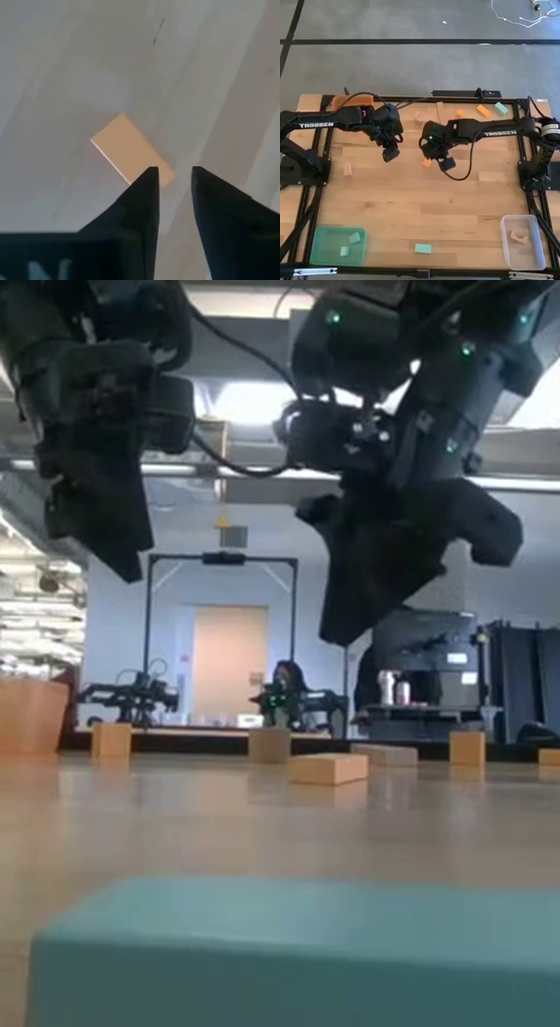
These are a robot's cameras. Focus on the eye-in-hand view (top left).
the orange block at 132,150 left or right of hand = Left.
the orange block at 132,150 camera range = 18.0 centimeters.
